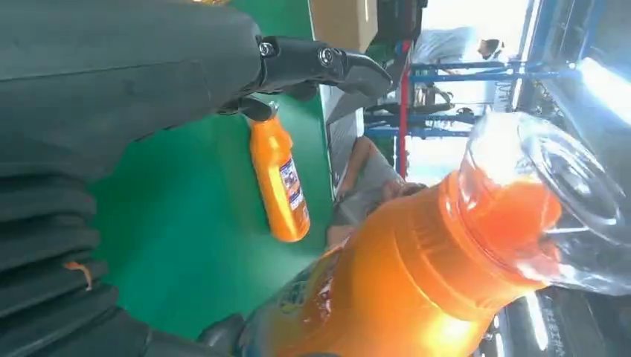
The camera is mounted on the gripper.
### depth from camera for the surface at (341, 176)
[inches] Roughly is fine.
49 inches.

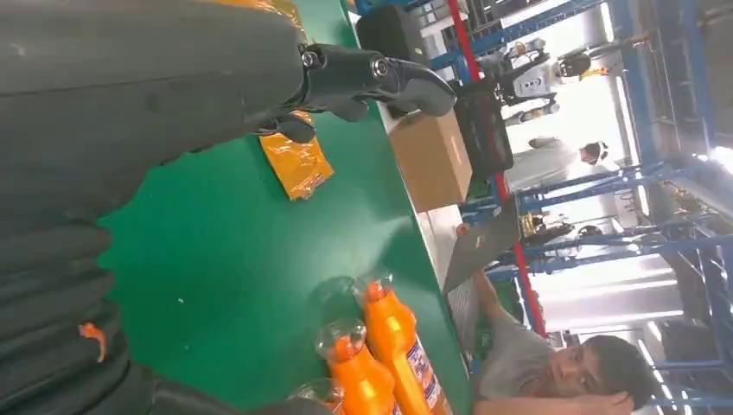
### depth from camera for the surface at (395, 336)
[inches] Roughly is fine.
21 inches.

